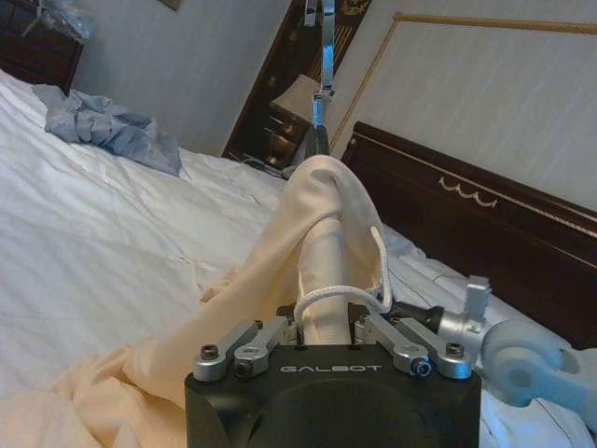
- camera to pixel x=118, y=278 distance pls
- Approx. 21.2 inches.
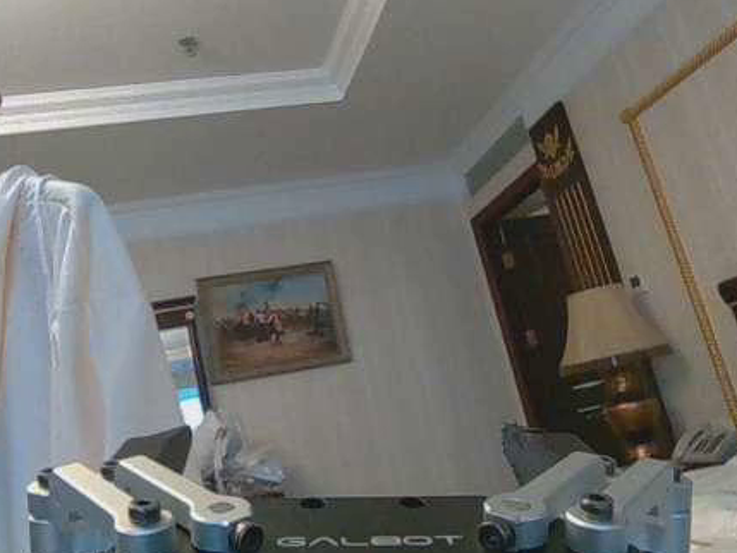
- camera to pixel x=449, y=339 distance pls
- Approx. 160.6 inches.
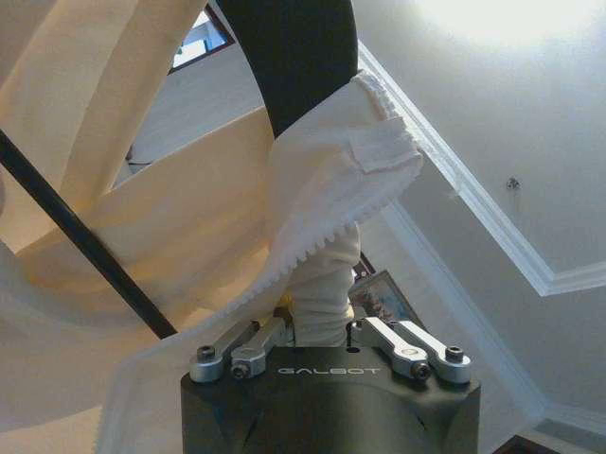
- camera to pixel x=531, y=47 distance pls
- Approx. 66.1 inches.
